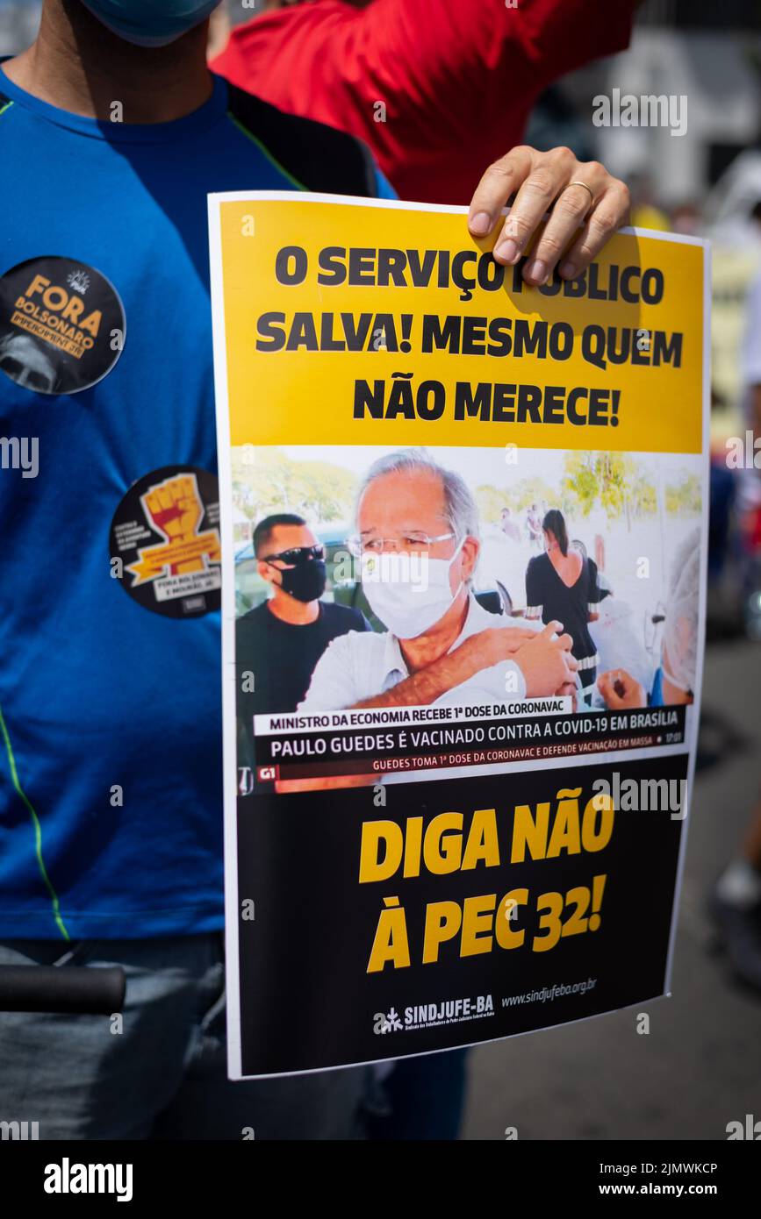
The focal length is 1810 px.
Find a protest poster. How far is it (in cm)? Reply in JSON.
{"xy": [441, 625], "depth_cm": 90.3}
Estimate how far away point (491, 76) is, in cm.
99.4
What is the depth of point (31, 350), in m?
0.908
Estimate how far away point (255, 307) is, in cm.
88.1
